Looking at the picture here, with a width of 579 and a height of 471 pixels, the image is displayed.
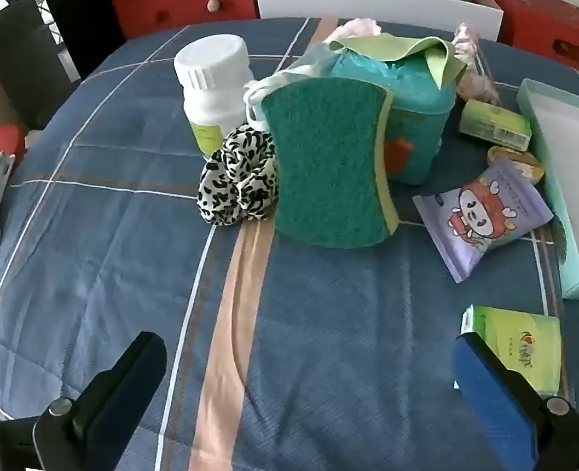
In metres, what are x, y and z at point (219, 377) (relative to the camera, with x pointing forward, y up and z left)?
(0.198, -0.090, 0.045)

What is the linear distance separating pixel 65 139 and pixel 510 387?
0.495m

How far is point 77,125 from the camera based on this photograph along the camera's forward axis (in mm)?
380

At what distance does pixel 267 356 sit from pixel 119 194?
0.217 metres

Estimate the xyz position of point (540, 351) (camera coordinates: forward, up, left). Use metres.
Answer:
(0.152, -0.070, -0.151)

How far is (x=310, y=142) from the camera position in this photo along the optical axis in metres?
0.197

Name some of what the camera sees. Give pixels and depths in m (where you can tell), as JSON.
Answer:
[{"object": "blue checked tablecloth", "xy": [117, 201], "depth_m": 0.297}, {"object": "purple snack pouch", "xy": [480, 212], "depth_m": 0.207}, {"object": "shallow mint-rimmed tray", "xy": [576, 212], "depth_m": 0.236}, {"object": "leopard-print scrunchie", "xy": [238, 184], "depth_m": 0.228}, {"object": "white bottle", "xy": [213, 86], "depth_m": 0.221}, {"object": "green cloth", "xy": [397, 51]}]

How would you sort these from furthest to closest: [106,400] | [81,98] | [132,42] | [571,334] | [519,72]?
[132,42]
[81,98]
[519,72]
[571,334]
[106,400]

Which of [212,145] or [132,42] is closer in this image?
[212,145]

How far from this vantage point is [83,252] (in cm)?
26.4

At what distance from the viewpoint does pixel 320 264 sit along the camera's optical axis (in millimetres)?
239

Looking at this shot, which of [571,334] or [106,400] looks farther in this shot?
[571,334]

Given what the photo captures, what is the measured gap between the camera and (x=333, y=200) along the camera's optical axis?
0.675 feet

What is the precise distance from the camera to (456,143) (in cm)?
29.0

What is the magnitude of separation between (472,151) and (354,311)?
19.7 cm

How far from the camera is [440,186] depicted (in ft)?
0.867

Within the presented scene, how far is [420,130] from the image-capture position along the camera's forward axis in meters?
0.209

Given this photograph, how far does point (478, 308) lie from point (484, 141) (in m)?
0.198
